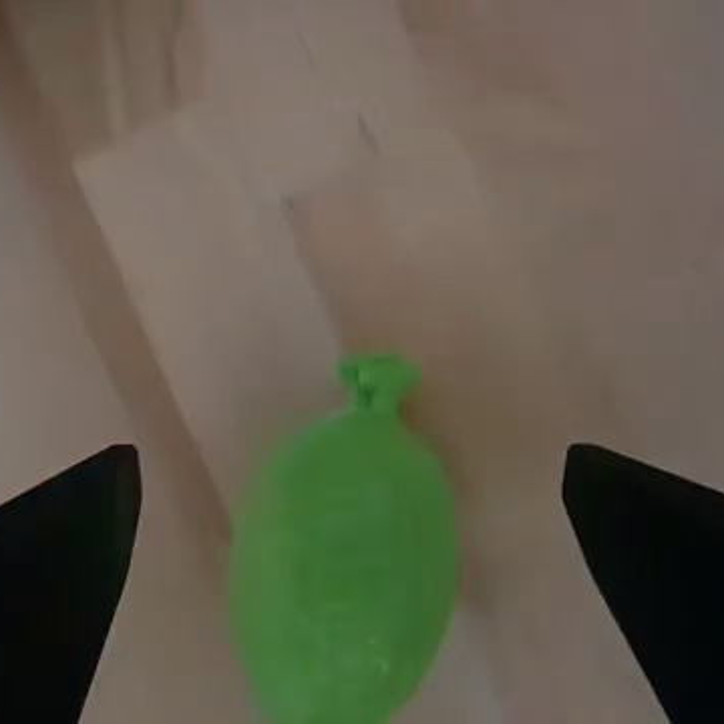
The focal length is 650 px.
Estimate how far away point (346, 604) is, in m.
0.14
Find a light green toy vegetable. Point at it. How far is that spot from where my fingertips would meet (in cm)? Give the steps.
Where the fingertips would meet: pixel (358, 482), depth ≈ 11.0 cm
Light green toy vegetable: pixel (342, 554), depth ≈ 13.7 cm
Forward = object depth - fingertip depth = 13.7 - 11.0 = 2.7 cm
Right of the fingertips ≈ -0.1 cm
Down from the fingertips ≈ 2.0 cm
Straight-line distance = sqrt(forward^2 + right^2 + down^2) = sqrt(2.7^2 + (-0.1)^2 + 2.0^2) = 3.4 cm
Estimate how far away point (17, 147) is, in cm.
17.8
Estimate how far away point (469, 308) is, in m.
0.16
